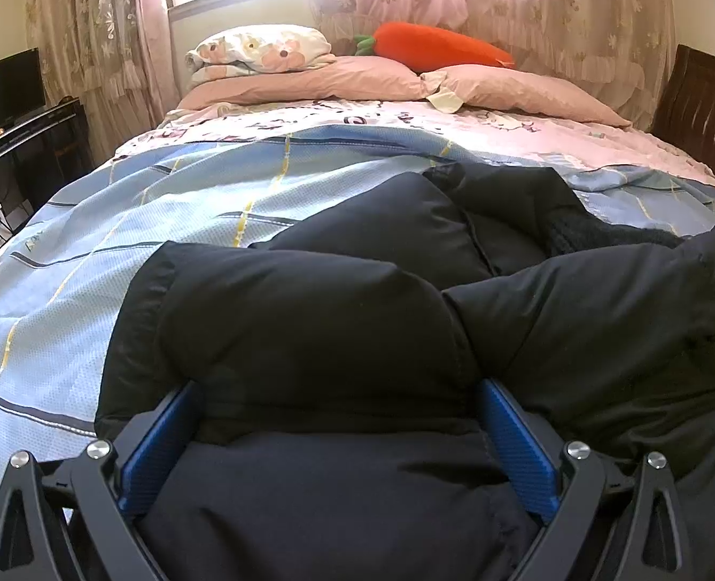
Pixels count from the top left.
How far apart are point (390, 136) and point (83, 159) in real space, point to point? I need it in mm. -> 1436 mm
How far back from the lens is point (83, 159)? I need it in mm. -> 964 mm
Estimate the extra distance from the camera to point (390, 136) compared with point (180, 436). I need it in mm. -> 238 mm
Camera-to-point (527, 67) range? I need it in mm. -> 878 mm
In terms of distance to the camera, which is greater: point (90, 93) or point (118, 402)? -> Point (90, 93)
Camera distance of point (165, 432)? I need it in mm. -> 73 mm
Can you estimate how far point (180, 436) is from point (90, 93)? I need it in mm. -> 1472 mm
